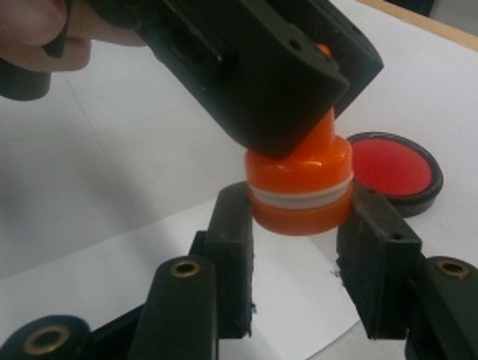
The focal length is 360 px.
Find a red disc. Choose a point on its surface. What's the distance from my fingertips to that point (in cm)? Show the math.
Where the fingertips would meet: at (293, 212), depth ≈ 11.2 cm
Red disc: at (394, 169), depth ≈ 22.2 cm
Ahead = object depth - fingertip depth = 22.2 - 11.2 = 11.0 cm
Right of the fingertips ≈ 7.2 cm
Down from the fingertips ≈ -2.0 cm
Total distance = √(ahead² + right² + down²) = √(11.0² + 7.2² + (-2.0)²) = 13.3 cm
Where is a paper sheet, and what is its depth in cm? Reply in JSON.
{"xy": [81, 283], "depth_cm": 17.3}
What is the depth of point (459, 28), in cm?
153.9
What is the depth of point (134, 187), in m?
0.220
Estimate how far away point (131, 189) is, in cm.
21.9
